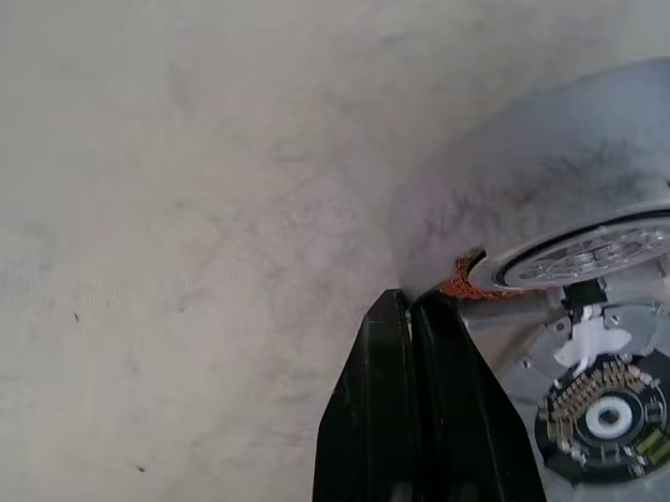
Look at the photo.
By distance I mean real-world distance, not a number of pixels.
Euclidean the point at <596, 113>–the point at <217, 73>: 8.7 cm
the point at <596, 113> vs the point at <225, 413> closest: the point at <596, 113>
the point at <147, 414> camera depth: 14.0 cm
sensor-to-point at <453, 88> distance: 12.1 cm
